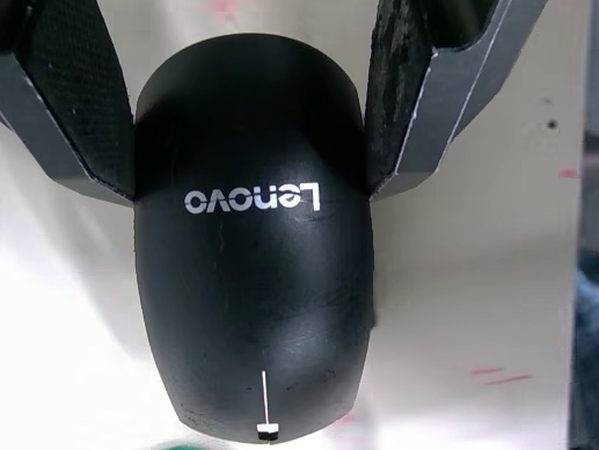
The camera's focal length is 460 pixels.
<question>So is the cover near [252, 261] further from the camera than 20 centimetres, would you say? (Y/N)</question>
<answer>N</answer>
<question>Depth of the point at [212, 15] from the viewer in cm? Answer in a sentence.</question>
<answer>The point at [212, 15] sits about 15.3 centimetres away.</answer>
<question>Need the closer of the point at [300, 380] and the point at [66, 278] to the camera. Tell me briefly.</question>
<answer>Closer: the point at [300, 380]</answer>
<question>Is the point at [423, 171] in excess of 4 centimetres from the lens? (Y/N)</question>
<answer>Y</answer>
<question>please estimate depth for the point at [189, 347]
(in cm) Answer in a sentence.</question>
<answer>It's 9.8 centimetres away.</answer>
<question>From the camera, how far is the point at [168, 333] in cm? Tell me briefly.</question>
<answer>Around 10.0 centimetres.</answer>
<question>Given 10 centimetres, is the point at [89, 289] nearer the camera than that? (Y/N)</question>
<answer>N</answer>
